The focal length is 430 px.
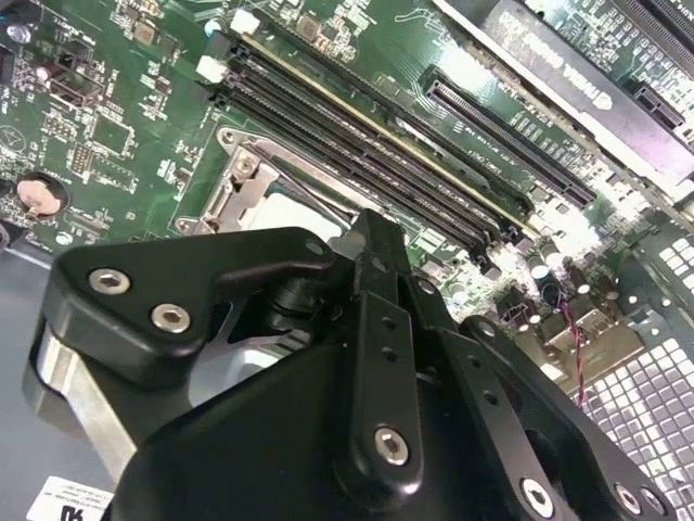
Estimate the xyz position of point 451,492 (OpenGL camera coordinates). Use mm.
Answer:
(17, -39, -70)

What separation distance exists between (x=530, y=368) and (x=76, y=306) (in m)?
0.10

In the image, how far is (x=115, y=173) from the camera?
20.6cm

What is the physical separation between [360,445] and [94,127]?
0.637ft

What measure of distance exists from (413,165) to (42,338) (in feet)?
0.51

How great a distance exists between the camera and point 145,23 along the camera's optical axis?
165 millimetres

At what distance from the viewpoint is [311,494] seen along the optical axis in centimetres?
6.1

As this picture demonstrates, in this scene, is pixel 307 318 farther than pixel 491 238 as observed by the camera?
No

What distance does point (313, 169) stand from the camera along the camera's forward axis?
0.645ft

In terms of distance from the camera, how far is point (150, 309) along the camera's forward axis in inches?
2.85

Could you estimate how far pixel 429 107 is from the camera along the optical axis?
0.18 metres

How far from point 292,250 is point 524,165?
0.12 meters

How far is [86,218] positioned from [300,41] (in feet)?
0.48

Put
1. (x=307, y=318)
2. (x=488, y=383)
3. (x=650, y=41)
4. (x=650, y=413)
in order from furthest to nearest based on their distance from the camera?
(x=650, y=413), (x=650, y=41), (x=307, y=318), (x=488, y=383)

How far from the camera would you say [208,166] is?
200 millimetres

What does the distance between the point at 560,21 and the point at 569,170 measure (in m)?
0.06

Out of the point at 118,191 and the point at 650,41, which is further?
the point at 118,191

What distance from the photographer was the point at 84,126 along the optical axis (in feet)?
0.63

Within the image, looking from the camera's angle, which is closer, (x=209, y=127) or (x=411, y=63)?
(x=411, y=63)

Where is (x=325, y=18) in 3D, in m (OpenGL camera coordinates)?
(-0.007, 0.090, -0.161)

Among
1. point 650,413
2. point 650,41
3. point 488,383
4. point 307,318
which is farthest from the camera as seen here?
point 650,413

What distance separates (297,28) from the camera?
163 mm

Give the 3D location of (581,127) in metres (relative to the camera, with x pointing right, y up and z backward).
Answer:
(0.062, 0.034, -0.111)
